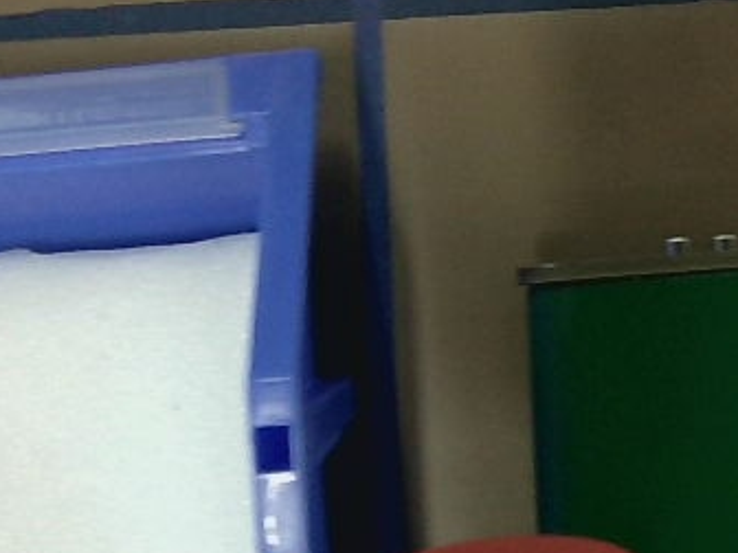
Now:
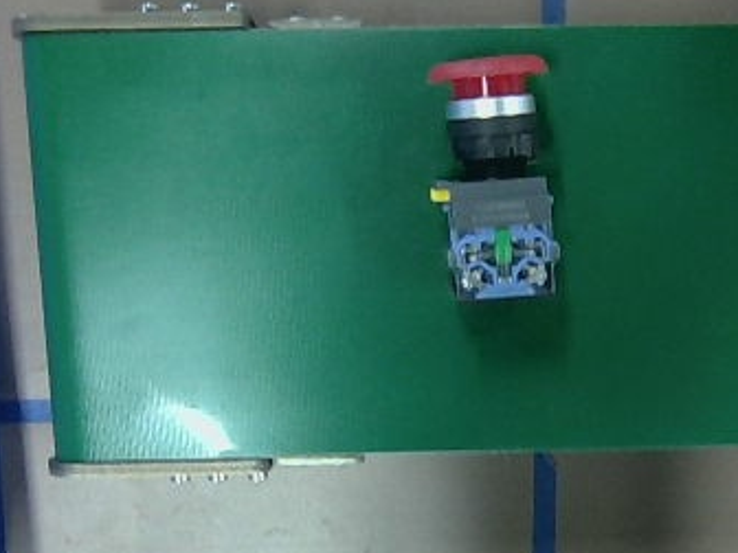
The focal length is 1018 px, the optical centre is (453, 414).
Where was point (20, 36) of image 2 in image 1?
[528, 285]
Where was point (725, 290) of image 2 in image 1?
out of view
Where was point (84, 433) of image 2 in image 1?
out of view
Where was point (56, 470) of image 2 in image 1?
out of view
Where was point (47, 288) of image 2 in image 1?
out of view
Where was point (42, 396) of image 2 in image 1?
out of view
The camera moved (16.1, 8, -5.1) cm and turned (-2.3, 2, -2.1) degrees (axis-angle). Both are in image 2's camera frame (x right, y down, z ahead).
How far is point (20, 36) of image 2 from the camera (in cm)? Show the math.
Match in image 1: (528, 285)
Lens distortion: small
Corrected for the turn = (528, 285) rotated by (2.3, -2, 2.1) degrees = (498, 246)
Parallax in x = 498 − 20 = 478 px
Pixels from centre = 498 − 453 = 45 px
Depth = (focal length × move right − pixels from centre × move ahead) ÷ parallax = (1018 × 16.1 − 45 × (-5.1)) ÷ 478 = (16389.8 − (-229.5)) ÷ 478 = 16619.3 ÷ 478 = 34.8 cm
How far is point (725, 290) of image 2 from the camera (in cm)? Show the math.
Match in image 1: out of view, so can't triangulate
Depth ≈ 36.6 cm
